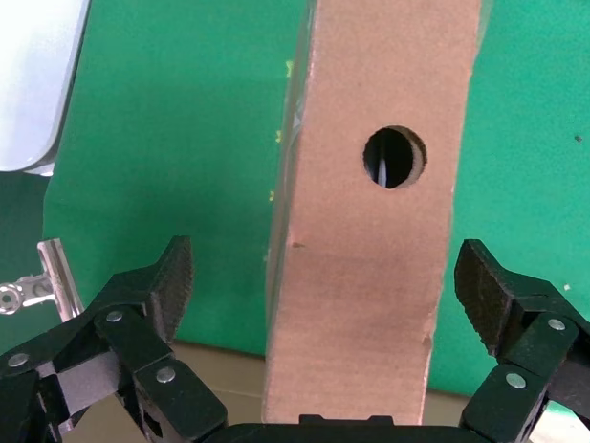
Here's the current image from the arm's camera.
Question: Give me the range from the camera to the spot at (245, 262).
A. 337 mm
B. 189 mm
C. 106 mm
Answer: A

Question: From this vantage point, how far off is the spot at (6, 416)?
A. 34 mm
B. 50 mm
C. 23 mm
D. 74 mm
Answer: D

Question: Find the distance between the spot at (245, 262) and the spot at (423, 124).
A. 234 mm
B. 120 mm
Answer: A

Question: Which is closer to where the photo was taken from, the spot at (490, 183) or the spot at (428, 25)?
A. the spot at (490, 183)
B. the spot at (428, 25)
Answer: B

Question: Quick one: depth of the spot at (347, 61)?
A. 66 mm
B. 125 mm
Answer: B

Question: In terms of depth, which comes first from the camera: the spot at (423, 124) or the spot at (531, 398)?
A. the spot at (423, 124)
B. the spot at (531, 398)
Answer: B

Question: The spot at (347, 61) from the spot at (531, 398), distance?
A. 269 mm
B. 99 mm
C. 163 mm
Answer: B

